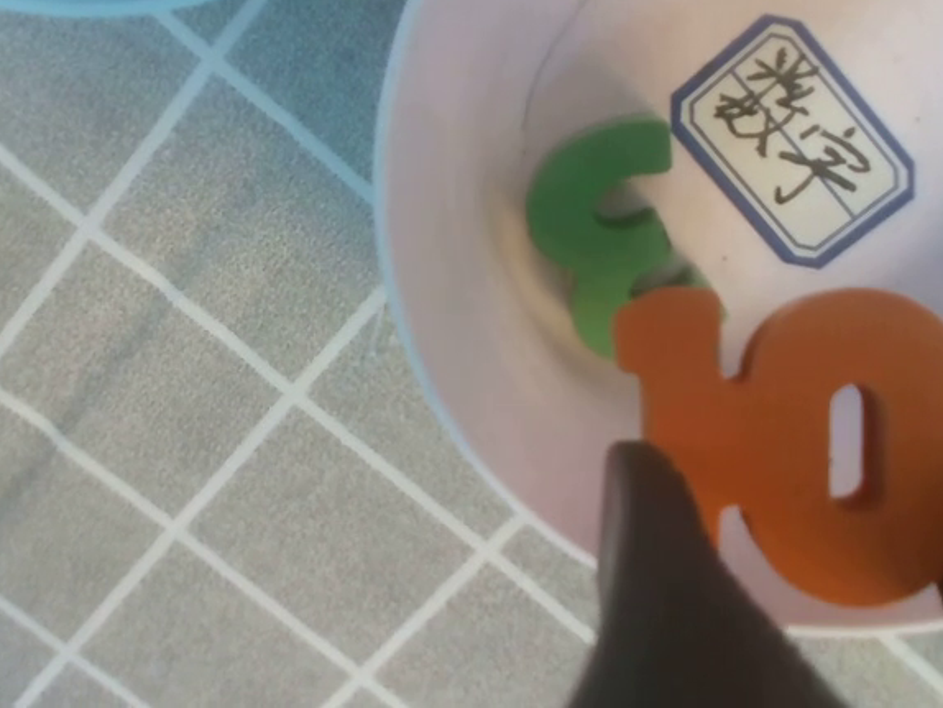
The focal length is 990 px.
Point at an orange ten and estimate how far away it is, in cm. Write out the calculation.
Location: (809, 444)
Opposite edges: (790, 581), (792, 304)
Size in the image = sqrt((792 - 790)**2 + (581 - 304)**2) = 277 px
Real size ~ 3.2 cm
Distance = focal length * real size / size in the image = 990 * 3.2 / 277 = 11.4 cm
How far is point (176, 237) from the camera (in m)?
0.184
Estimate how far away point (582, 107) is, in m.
0.164
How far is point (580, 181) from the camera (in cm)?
16.0
